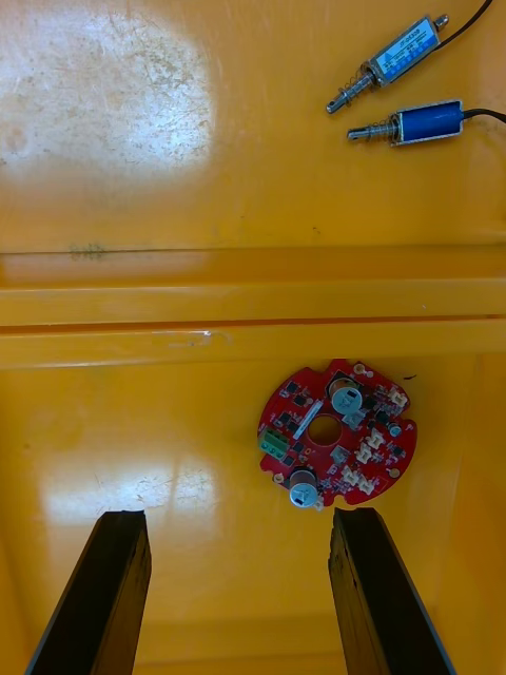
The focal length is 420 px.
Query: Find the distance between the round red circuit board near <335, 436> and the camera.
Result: Maybe 250 millimeters.
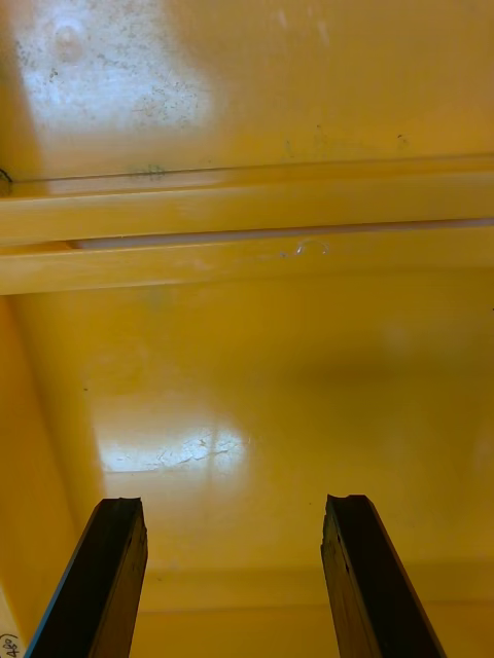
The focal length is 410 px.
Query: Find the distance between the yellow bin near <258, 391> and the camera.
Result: Maybe 233 millimeters.
